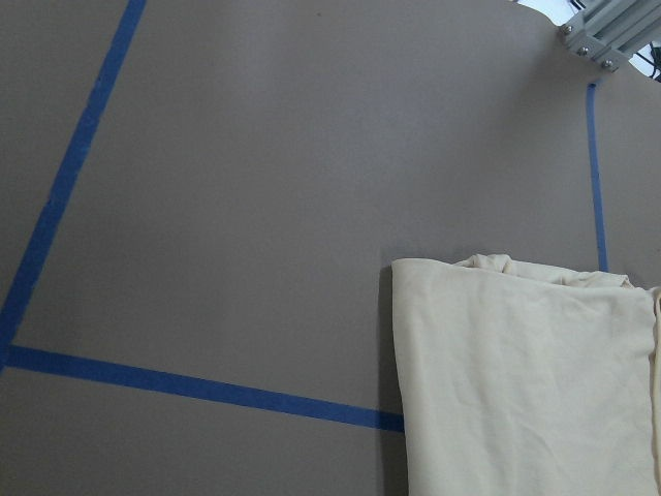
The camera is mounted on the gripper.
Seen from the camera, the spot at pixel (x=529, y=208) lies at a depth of 39 centimetres.
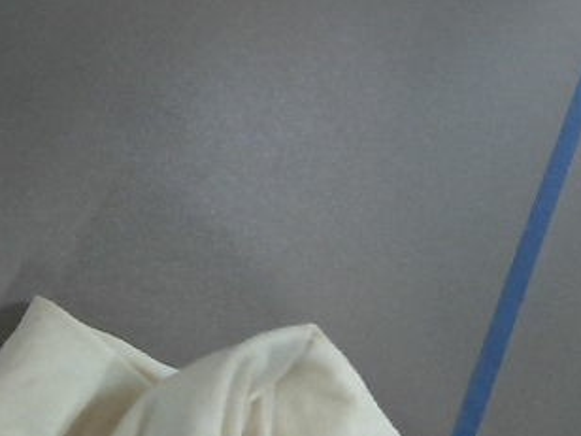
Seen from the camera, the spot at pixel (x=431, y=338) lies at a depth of 28 centimetres.
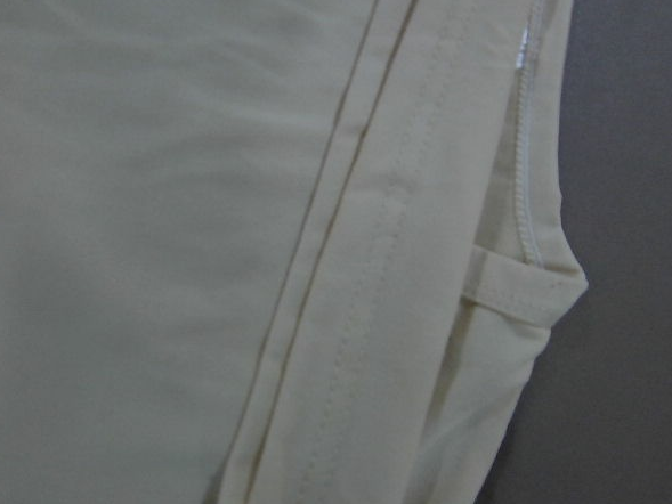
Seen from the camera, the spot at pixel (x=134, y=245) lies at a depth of 15 centimetres.
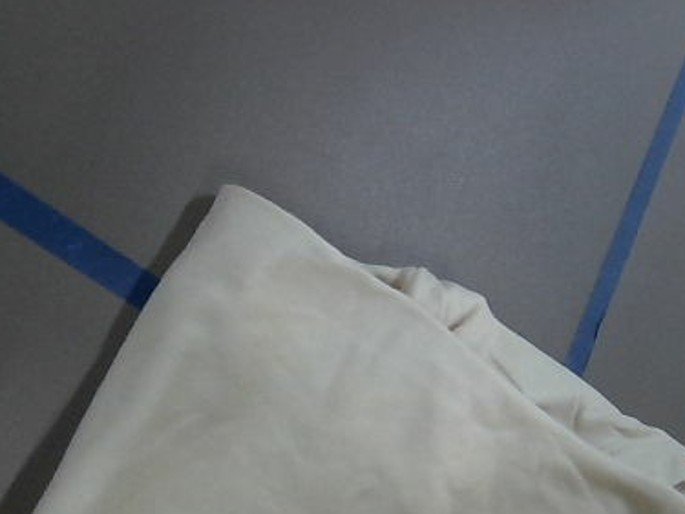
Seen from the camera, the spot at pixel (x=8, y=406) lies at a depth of 21 centimetres.
